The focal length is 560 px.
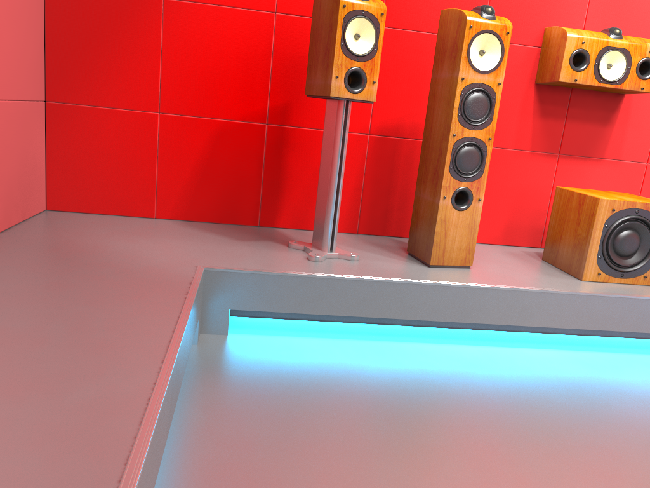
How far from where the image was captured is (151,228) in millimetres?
2521

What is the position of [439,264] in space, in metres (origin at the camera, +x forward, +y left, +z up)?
(2.36, -0.48, -0.09)

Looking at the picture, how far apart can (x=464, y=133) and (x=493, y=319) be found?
74 centimetres

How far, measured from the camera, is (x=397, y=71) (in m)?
2.70

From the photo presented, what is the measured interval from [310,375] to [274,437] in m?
0.38

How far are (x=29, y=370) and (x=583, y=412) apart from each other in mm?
1574

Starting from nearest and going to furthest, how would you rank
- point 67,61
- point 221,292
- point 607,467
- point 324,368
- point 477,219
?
point 607,467 → point 324,368 → point 221,292 → point 477,219 → point 67,61

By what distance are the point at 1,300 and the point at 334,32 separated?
4.66 feet

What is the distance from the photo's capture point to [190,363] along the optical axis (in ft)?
5.99

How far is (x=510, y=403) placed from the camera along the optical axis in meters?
1.78

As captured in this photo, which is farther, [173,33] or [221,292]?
[173,33]

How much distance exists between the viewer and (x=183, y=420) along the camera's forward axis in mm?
1493

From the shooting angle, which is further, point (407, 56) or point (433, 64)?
point (407, 56)

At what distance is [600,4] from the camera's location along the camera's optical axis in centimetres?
274

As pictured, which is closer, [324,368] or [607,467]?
[607,467]

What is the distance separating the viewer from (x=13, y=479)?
84cm

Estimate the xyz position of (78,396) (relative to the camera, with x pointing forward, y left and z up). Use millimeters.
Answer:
(1087, 476, -294)

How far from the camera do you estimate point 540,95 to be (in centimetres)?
281

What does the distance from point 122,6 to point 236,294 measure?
143 cm

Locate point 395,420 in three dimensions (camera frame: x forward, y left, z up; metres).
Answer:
(1.60, -0.20, -0.50)

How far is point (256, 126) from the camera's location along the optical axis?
106 inches

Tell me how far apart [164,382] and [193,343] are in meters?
0.81

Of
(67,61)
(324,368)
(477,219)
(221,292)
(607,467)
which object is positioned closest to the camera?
(607,467)
